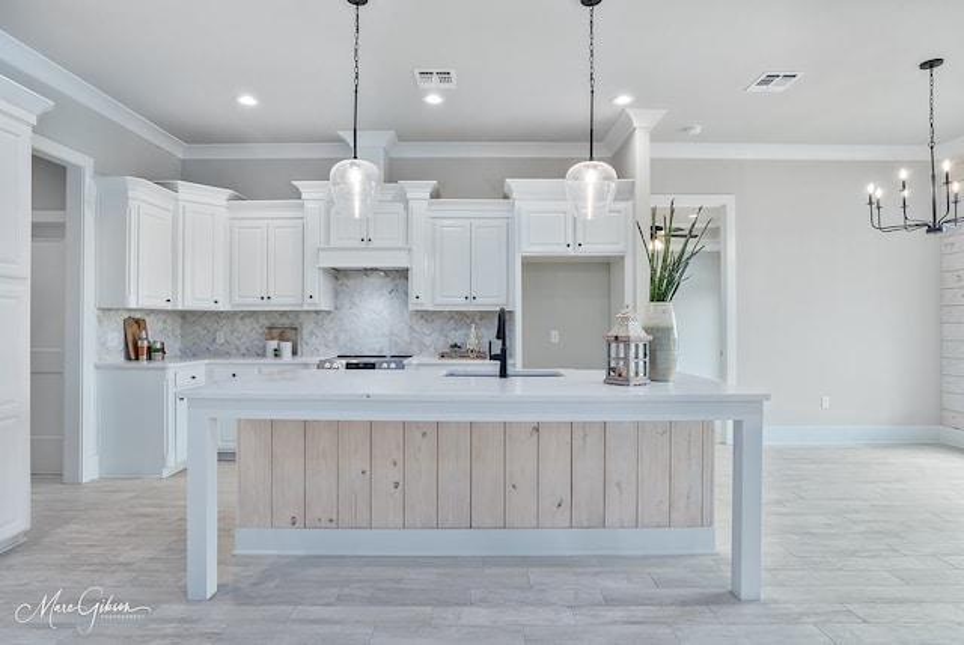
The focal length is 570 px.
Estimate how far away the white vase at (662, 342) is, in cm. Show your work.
Endpoints: (657, 301), (666, 382)
Actual size ≈ 37.6 cm
Size in the image = √((666 − 657)² + (382 − 301)²) = 81 px
Depth = focal length × actual size ÷ size in the image = 570 × 37.6 ÷ 81 = 264.6 cm
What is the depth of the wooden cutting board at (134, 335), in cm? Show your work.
Endpoints: (135, 316), (137, 360)
Actual size ≈ 35.9 cm
Size in the image = √((137 − 135)² + (360 − 316)²) = 44 px
Depth = focal length × actual size ÷ size in the image = 570 × 35.9 ÷ 44 = 465.1 cm
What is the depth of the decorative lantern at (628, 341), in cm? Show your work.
Endpoints: (628, 306), (625, 385)
Actual size ≈ 34.9 cm
Size in the image = √((628 − 625)² + (385 − 306)²) = 79 px
Depth = focal length × actual size ÷ size in the image = 570 × 34.9 ÷ 79 = 251.8 cm
